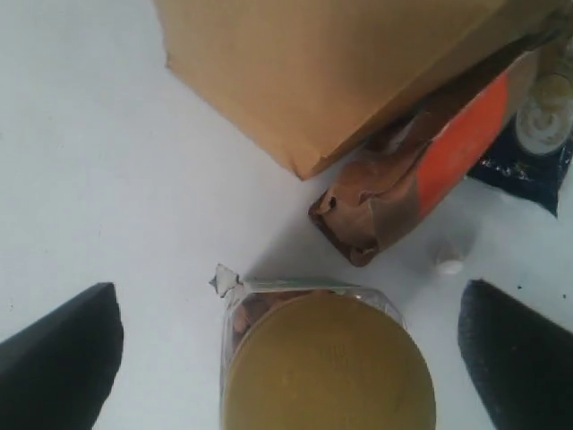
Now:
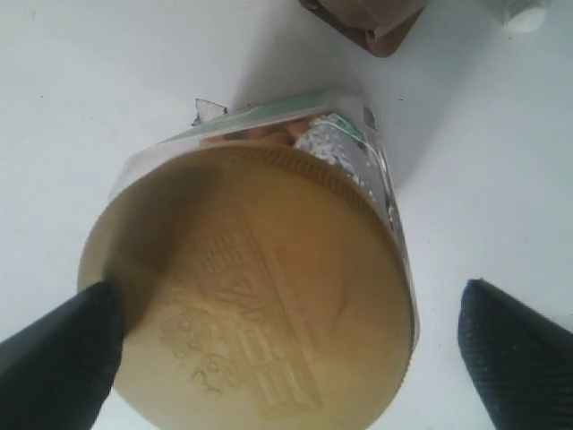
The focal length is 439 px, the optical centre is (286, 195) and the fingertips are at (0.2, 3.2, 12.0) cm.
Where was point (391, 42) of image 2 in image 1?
[366, 259]
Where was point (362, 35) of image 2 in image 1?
[348, 251]
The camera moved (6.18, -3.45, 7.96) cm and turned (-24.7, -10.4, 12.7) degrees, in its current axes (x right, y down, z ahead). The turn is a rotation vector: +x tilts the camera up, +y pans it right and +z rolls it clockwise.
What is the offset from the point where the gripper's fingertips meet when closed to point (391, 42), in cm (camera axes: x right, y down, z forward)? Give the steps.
In image 1: (366, 259)
Lens distortion: small
Corrected for the turn = (366, 259) rotated by (24.7, 10.4, -12.7) degrees = (449, 34)
Shift in x = 449 - 391 = 58 px
Pixels from centre = 449 - 286 = 163 px
Depth = (focal length · move right - pixels from centre · move ahead) / shift = (439 · 6.18 - 163 · 7.96) / 58 = (2713.02 - 1297.48) / 58 = 1415.54 / 58 = 24.4 cm
Right of the camera = (x - centre x) · depth / focal length = (391 - 286) · 24.4 / 439 = 5.8 cm
Down from the camera = (y - centre y) · depth / focal length = (42 - 195) · 24.4 / 439 = -8.5 cm
From the fingertips = (right, down, depth) - fingertips = (5.8, -8.5, 24.4) - (0.2, 3.2, 12.0) = (5.6, -11.7, 12.4) cm
Between the fingers? no
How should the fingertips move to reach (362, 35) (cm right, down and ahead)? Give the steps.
In image 1: (348, 251)
Lens distortion: small
Corrected for the turn = (348, 251) rotated by (24.7, 10.4, -12.7) degrees = (428, 30)
Shift in x = 428 - 362 = 66 px
Pixels from centre = 428 - 286 = 142 px
Depth = (focal length · move right - pixels from centre · move ahead) / shift = (439 · 6.18 - 142 · 7.96) / 66 = (2713.02 - 1130.32) / 66 = 1582.7 / 66 = 24.0 cm
Right of the camera = (x - centre x) · depth / focal length = (362 - 286) · 24.0 / 439 = 4.2 cm
Down from the camera = (y - centre y) · depth / focal length = (35 - 195) · 24.0 / 439 = -8.7 cm
From the fingertips = (right, down, depth) - fingertips = (4.2, -8.7, 24.0) - (0.2, 3.2, 12.0) = (4.0, -11.9, 12.0) cm
Between the fingers? no
